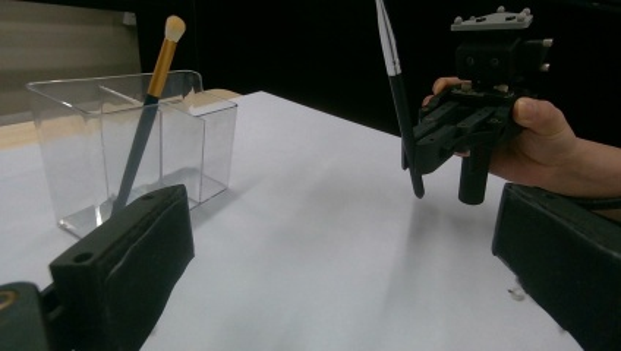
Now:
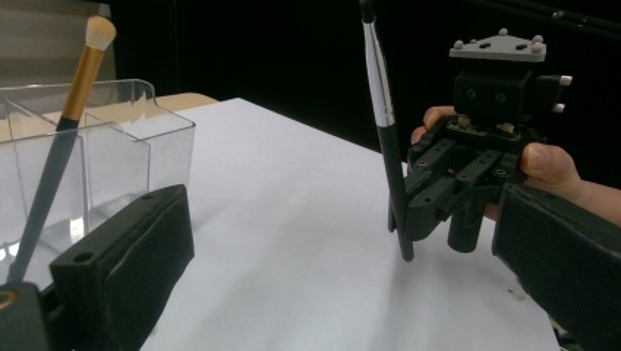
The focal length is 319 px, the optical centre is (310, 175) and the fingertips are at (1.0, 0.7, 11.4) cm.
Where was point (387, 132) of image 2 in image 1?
[395, 85]
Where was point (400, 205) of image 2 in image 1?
[410, 145]
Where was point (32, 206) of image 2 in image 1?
[126, 168]
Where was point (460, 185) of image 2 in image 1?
[460, 131]
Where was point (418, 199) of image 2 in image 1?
[424, 140]
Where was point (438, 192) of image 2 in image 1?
[441, 134]
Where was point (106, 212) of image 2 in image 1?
[172, 180]
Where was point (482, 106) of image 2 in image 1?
[480, 70]
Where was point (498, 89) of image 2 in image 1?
[492, 55]
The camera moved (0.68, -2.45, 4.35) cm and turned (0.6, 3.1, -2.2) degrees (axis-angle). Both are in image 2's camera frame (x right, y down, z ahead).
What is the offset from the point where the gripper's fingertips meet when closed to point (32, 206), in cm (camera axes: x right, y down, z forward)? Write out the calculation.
In image 1: (126, 168)
Lens distortion: small
Corrected for the turn = (126, 168) rotated by (-0.6, -3.1, 2.2) degrees = (103, 164)
Shift in x = 103 - 32 = 71 px
Pixels from centre = 103 - 310 = -207 px
Depth = (focal length · move right - pixels from centre · move ahead) / shift = (319 · 0.68 - (-207) · 4.35) / 71 = (216.92 - (-900.45)) / 71 = 1117.37 / 71 = 15.7 cm
Right of the camera = (x - centre x) · depth / focal length = (32 - 310) · 15.7 / 319 = -13.7 cm
Down from the camera = (y - centre y) · depth / focal length = (206 - 175) · 15.7 / 319 = 1.5 cm
From the fingertips = (right, down, depth) - fingertips = (-13.7, 1.5, 15.7) - (1.0, 0.7, 11.4) = (-14.7, 0.8, 4.3) cm
Is that point where the fingertips would close? no
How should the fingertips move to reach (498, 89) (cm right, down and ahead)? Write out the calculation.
In image 1: (492, 55)
Lens distortion: small
Corrected for the turn = (492, 55) rotated by (-0.6, -3.1, 2.2) degrees = (473, 69)
Shift in x = 473 - 498 = -25 px
Pixels from centre = 473 - 310 = 163 px
Depth = (focal length · move right - pixels from centre · move ahead) / shift = (319 · 0.68 - 163 · 4.35) / (-25) = (216.92 - 709.05) / (-25) = -492.13 / (-25) = 19.7 cm
Right of the camera = (x - centre x) · depth / focal length = (498 - 310) · 19.7 / 319 = 11.6 cm
Down from the camera = (y - centre y) · depth / focal length = (89 - 175) · 19.7 / 319 = -5.3 cm
From the fingertips = (right, down, depth) - fingertips = (11.6, -5.3, 19.7) - (1.0, 0.7, 11.4) = (10.6, -6.0, 8.3) cm
Is that point where the fingertips would close? no
